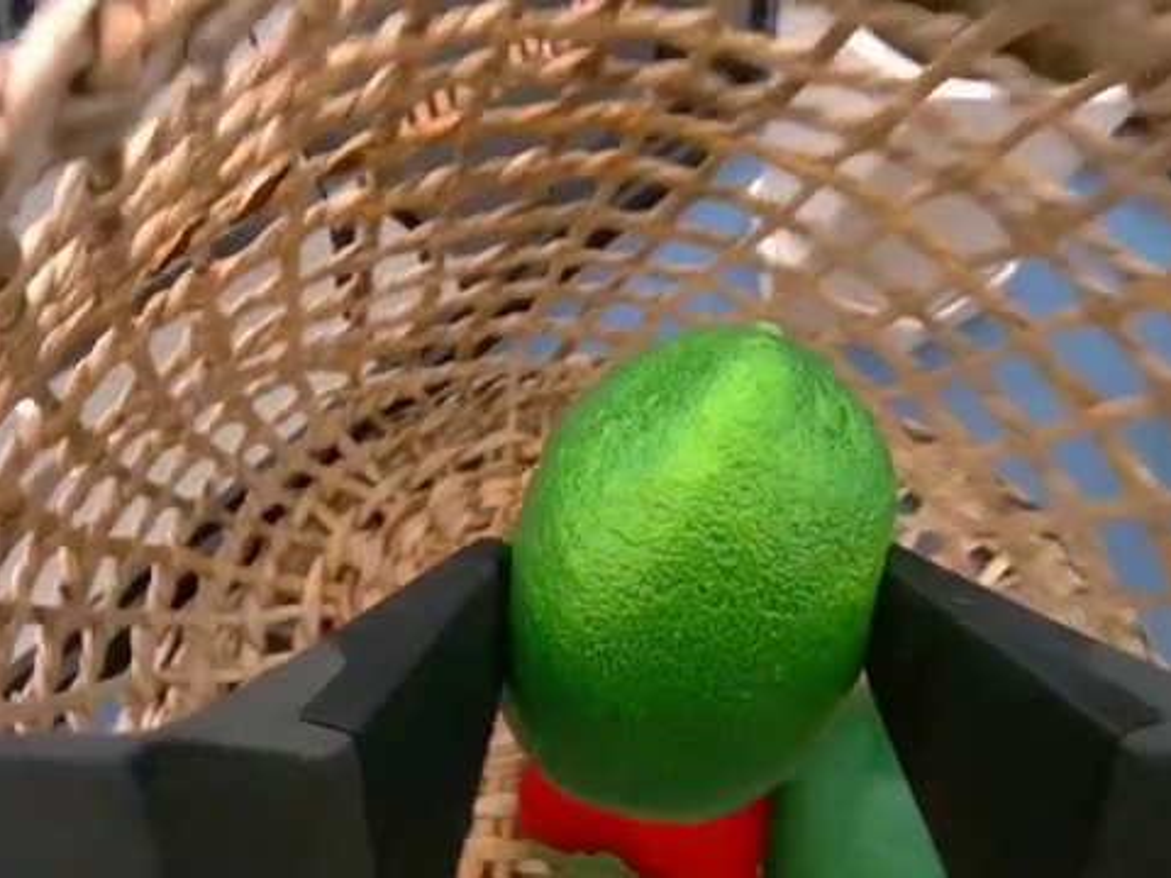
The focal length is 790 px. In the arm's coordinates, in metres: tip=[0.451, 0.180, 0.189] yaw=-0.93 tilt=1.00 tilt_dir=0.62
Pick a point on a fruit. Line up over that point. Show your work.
Fruit: pixel (552, 610)
Spot straight below the gripper: (679, 585)
Gap right in the image ≈ -0.016 m
Gap up in the image ≈ -0.010 m
Image right, in the arm's axes = (cos(yaw), sin(yaw)) = (cos(-0.93), sin(-0.93)) = (0.598, -0.802)
Image up, in the arm's axes = (-sin(yaw), cos(yaw)) = (0.802, 0.598)
Move = gap right × image right + gap up × image up = -0.016 × (0.598, -0.802) + (-0.010) × (0.802, 0.598) = (-0.018, 0.007) m
Goal = tip + move = (0.451, 0.180) + (-0.018, 0.007) = (0.433, 0.187) m
Distance to move = √((-0.018)² + 0.007²) = 0.019 m
Lined up before moving (within 0.02 m)? 0.019 < 0.02, so yes
